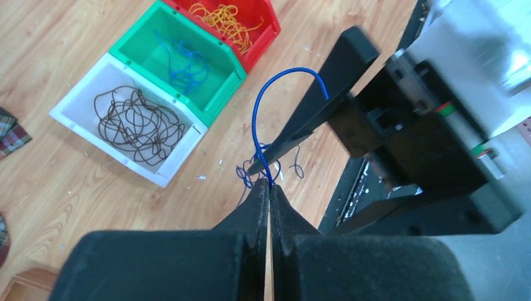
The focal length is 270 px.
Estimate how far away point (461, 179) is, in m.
0.14
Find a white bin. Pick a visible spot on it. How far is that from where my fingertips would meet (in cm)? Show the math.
Where the fingertips would meet: at (269, 187), depth ~ 14.9 cm
White bin: at (109, 75), depth ~ 41.6 cm
Forward = object depth - fingertip depth = 41.6 - 14.9 = 26.7 cm
Right of the fingertips ~ -24.9 cm
Down from the fingertips ~ -13.9 cm
Total distance = sqrt(forward**2 + right**2 + down**2) = sqrt(26.7**2 + (-24.9)**2 + (-13.9)**2) = 39.1 cm
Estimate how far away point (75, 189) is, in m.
0.43
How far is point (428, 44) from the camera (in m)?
0.13
